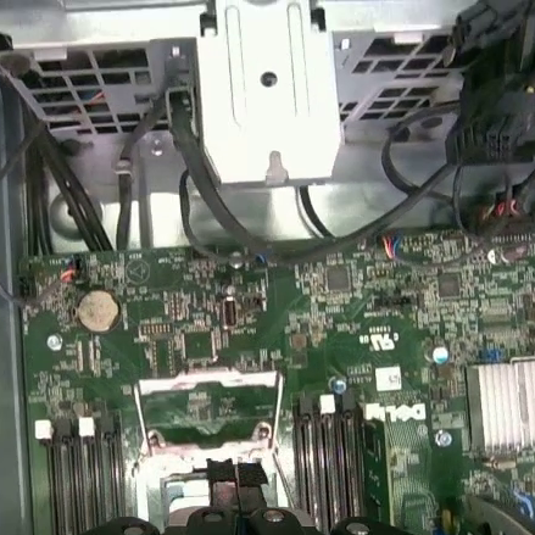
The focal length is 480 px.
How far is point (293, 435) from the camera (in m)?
0.248
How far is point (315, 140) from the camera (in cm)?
16.9
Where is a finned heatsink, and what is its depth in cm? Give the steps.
Location: (516, 406)
Edges: (514, 362), (522, 447)
Apparent size = √((522 - 514)² + (447 - 362)²) = 85 px
True size ≈ 4.4 cm
Depth = focal length · true size / apparent size = 480 · 4.4 / 85 = 24.8 cm
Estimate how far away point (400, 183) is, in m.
0.242
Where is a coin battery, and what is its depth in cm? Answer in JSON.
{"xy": [96, 311], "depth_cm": 24.2}
